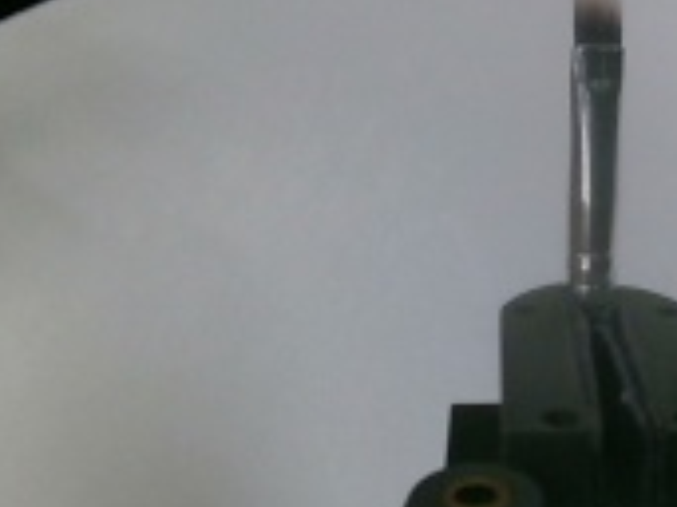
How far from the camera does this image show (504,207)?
0.973 feet

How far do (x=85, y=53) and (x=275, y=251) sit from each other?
21.0 centimetres

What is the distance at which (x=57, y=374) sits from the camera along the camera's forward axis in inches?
11.83

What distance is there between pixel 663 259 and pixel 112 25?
1.101ft

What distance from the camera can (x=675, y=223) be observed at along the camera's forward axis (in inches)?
10.51

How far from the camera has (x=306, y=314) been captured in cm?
28.7

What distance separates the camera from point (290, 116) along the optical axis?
0.38 metres

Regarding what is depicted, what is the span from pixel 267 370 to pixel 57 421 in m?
0.07

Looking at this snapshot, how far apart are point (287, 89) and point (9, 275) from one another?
13.5 cm

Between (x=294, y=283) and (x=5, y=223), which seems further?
(x=5, y=223)

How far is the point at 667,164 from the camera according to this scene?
0.29 metres

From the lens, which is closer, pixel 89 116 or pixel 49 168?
pixel 49 168

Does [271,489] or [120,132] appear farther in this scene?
[120,132]

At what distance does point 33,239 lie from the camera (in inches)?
14.21

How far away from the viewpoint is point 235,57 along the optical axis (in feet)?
1.40

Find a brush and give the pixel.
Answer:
(595,132)

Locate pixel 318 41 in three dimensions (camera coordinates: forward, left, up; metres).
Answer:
(0.417, 0.007, 0.098)

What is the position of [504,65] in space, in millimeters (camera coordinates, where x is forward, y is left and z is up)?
(361, -71, 79)
